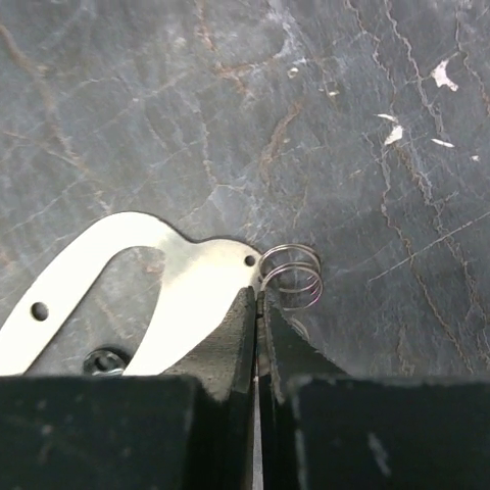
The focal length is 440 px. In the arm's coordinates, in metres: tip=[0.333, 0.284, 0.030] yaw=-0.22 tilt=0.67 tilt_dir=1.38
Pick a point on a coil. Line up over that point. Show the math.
Coil: pixel (289, 260)
Spot straight below the gripper: (258, 277)
Error right in the picture ≈ 0.012 m
Error up in the picture ≈ 0.006 m
Picture right, in the arm's axes = (cos(yaw), sin(yaw)) = (cos(-0.22), sin(-0.22)) = (0.976, -0.218)
Picture up, in the arm's axes = (-sin(yaw), cos(yaw)) = (0.218, 0.976)
Move = error right × picture right + error up × picture up = 0.012 × (0.976, -0.218) + 0.006 × (0.218, 0.976) = (0.013, 0.003) m
Target = tip + move = (0.333, 0.284) + (0.013, 0.003) = (0.346, 0.287) m
Distance to move = √(0.013² + 0.003²) = 0.013 m
Lined up before the move (within 0.02 m)? 0.013 < 0.02, so yes
